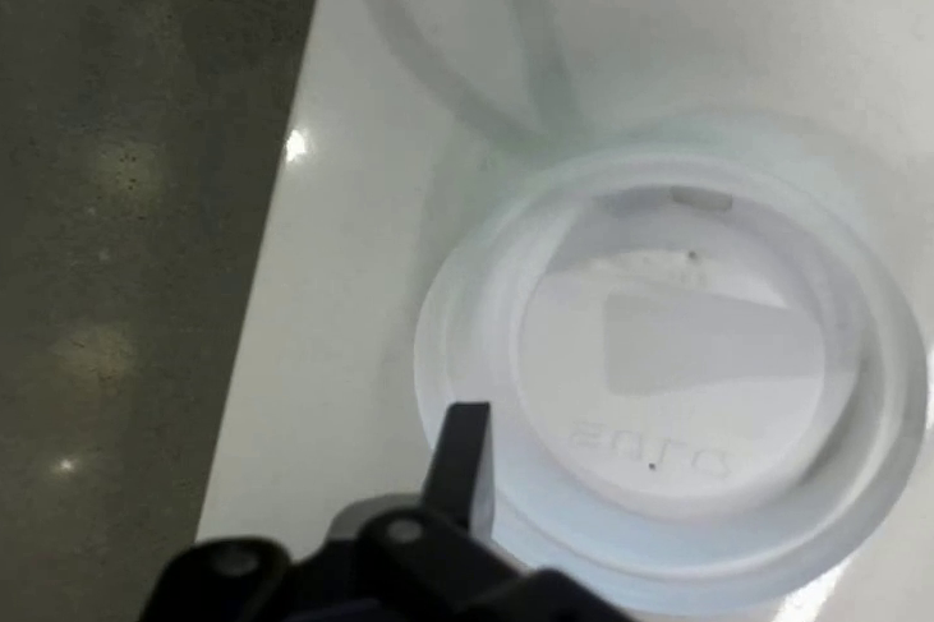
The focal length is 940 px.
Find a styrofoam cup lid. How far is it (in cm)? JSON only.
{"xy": [667, 314], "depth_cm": 18.2}
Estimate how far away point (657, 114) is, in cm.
17.0
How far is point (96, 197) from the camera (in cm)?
124.0
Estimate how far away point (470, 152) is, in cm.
17.8
